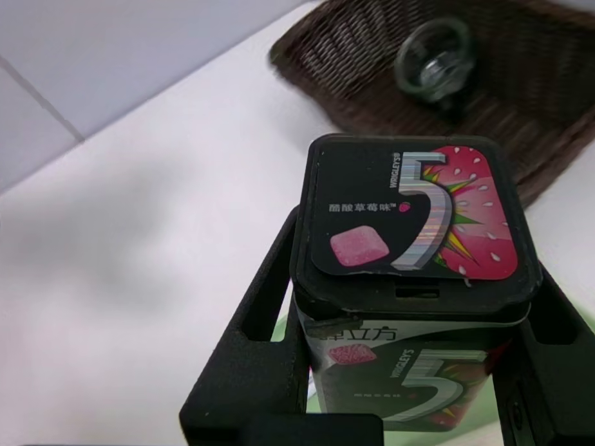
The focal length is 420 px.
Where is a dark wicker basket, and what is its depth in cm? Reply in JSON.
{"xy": [568, 62], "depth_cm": 34.7}
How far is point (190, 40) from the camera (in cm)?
58.6
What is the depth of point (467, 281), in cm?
8.1
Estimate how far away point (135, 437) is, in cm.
32.3
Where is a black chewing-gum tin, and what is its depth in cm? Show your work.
Pixel: (417, 271)
Opposite edges: (293, 281), (539, 285)
Span in pixels = sqrt((539 - 293)^2 + (285 - 281)^2) = 246 px
Actual span ≈ 4.8 cm
Distance = focal length * actual span / span in pixels = 420 * 4.8 / 246 = 8.2 cm
